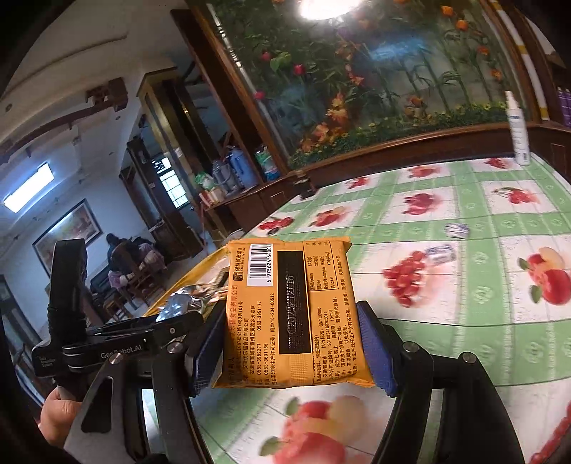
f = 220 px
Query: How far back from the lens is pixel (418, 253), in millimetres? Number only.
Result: 252
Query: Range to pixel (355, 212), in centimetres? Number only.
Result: 44.3
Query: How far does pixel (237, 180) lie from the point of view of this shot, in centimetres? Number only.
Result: 183.8
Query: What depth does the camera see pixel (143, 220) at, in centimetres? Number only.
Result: 426.6
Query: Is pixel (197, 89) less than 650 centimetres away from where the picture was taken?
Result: Yes.
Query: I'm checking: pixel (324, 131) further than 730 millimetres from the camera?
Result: Yes.
